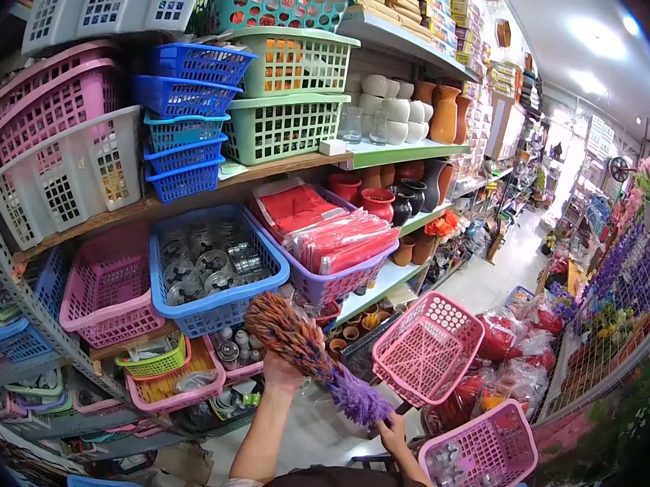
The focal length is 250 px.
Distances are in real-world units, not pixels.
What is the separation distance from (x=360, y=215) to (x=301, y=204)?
0.565 ft

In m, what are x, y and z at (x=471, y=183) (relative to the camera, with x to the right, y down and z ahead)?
(0.953, -0.384, 1.380)

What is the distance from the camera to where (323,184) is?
110.6cm

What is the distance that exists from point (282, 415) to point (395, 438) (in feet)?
0.770

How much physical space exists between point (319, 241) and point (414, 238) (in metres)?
0.931

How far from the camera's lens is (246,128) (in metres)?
0.410

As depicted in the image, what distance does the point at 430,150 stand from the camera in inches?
36.20

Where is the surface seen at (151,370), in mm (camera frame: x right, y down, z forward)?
(-471, 353, 493)

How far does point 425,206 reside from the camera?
1083mm

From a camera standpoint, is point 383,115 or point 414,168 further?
point 414,168

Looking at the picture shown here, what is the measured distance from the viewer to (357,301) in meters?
1.178

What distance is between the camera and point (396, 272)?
1.411m

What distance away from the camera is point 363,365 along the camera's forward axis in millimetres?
1283

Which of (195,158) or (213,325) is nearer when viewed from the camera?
(195,158)

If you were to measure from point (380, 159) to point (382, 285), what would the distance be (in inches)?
27.46

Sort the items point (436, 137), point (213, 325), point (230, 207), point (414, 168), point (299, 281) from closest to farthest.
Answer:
point (213, 325)
point (299, 281)
point (230, 207)
point (436, 137)
point (414, 168)

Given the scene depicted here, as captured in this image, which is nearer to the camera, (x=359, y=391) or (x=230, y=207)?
(x=359, y=391)

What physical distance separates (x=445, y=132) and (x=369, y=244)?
0.752 meters

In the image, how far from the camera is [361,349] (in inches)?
48.50

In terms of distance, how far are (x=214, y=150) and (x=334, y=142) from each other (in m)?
0.297

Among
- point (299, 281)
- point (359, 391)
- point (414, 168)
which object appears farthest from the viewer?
point (414, 168)

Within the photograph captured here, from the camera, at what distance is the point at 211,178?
365 mm

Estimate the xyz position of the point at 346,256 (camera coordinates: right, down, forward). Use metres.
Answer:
(0.047, 0.027, 0.540)
